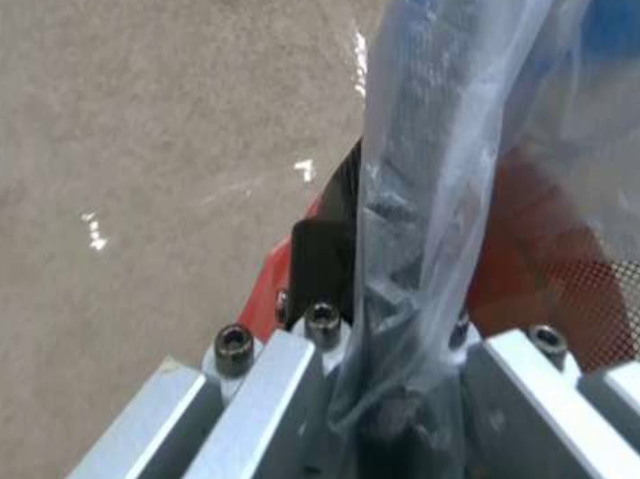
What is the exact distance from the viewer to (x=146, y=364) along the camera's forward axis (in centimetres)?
44.9

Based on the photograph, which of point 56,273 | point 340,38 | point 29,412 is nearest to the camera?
point 29,412

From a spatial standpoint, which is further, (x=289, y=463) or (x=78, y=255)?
(x=78, y=255)

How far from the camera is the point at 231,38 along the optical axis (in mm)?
626

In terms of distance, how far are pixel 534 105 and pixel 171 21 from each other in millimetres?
594

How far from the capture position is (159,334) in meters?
0.461

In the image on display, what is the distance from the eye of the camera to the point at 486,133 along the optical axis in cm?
8.9

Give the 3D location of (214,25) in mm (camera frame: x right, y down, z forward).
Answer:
(-152, -232, 629)

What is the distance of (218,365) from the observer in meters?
0.094

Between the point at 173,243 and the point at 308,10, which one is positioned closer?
the point at 173,243

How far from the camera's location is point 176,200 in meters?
0.519

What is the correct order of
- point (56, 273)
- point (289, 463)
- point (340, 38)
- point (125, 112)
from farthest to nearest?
point (340, 38)
point (125, 112)
point (56, 273)
point (289, 463)

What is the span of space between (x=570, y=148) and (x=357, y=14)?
0.593m

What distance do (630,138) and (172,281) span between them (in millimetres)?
433

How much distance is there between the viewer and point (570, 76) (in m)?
0.132

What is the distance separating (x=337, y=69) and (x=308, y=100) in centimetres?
6.6

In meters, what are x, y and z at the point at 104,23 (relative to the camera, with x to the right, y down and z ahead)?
(-0.297, -0.225, 0.599)

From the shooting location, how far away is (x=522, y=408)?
0.076m

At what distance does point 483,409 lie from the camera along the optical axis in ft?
0.288

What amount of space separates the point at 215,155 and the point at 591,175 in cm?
46.3

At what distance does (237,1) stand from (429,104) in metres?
0.633

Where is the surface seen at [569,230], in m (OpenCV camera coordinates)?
(0.088, -0.002, 0.156)

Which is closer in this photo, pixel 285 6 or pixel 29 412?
pixel 29 412
